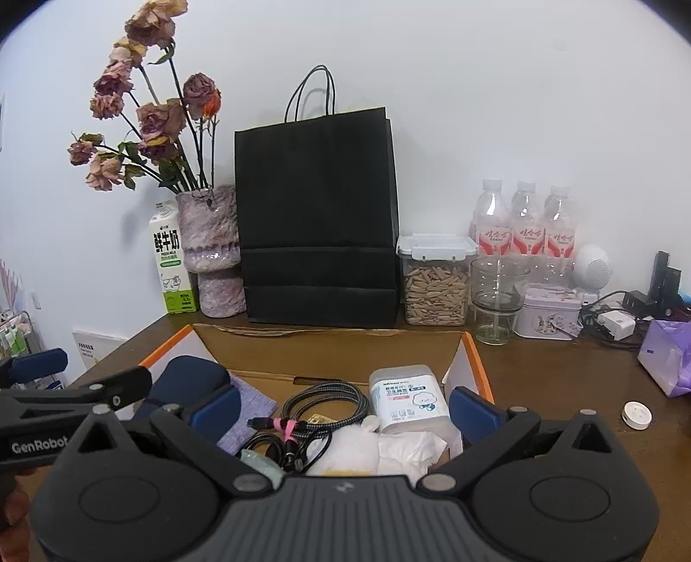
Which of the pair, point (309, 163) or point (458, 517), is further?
point (309, 163)

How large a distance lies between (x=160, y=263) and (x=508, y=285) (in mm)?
635

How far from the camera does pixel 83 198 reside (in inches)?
27.30

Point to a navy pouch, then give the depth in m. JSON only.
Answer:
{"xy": [190, 381], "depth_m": 0.266}

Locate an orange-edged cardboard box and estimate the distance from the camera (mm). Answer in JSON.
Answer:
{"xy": [475, 359], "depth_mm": 263}

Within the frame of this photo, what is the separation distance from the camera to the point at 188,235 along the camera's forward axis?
50.4cm

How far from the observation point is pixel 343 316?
50.2 cm

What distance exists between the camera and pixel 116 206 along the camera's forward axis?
67.4 cm

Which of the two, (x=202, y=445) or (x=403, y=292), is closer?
(x=202, y=445)

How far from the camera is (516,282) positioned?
0.44 meters

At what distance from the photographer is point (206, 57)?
0.47 meters

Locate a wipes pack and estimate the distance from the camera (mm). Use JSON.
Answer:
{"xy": [406, 398], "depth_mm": 268}

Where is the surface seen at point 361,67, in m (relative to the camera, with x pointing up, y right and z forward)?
(0.424, 0.026, 0.438)

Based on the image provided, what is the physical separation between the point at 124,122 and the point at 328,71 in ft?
1.87

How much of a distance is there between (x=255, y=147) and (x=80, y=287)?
35.44 inches

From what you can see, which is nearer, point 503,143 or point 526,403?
point 526,403

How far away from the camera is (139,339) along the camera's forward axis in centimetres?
50.6

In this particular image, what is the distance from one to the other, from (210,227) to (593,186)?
68.2 centimetres

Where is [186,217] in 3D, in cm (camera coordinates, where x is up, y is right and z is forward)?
(16.4, -27.6, 49.0)

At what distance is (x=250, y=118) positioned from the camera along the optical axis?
514mm

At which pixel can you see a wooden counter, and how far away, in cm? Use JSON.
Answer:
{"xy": [562, 372], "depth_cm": 33.9}
